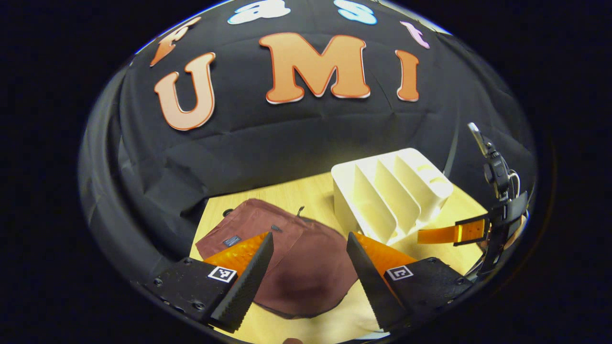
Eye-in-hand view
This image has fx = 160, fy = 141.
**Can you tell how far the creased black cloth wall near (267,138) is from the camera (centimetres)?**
Its depth is about 51.8 cm.

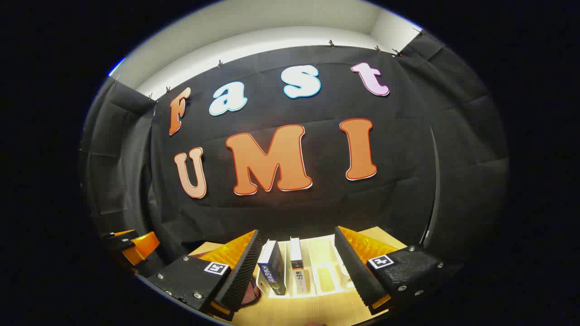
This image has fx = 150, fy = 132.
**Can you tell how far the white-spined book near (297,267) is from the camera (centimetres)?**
Its depth is about 30.2 cm.

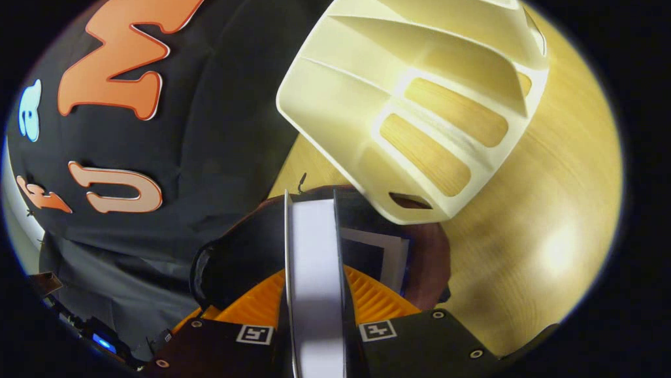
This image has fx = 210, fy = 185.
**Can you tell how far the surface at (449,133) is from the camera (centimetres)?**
Its depth is about 24.4 cm.

